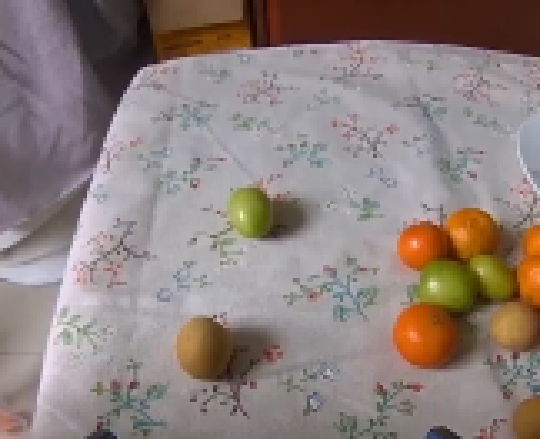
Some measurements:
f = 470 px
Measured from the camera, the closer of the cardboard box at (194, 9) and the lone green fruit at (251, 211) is the lone green fruit.
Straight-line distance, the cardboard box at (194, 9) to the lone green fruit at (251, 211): 0.395 m.
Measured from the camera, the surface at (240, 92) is 0.419 m away.
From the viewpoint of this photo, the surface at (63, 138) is 0.569 m away.
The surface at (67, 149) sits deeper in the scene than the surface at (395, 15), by 0.138 m.
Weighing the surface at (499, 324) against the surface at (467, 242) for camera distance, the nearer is the surface at (499, 324).
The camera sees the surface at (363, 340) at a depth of 0.233 m.
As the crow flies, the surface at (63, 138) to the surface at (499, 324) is 0.548 m.
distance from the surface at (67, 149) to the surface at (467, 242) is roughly 0.514 m
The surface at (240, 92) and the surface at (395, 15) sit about 0.184 m from each other.
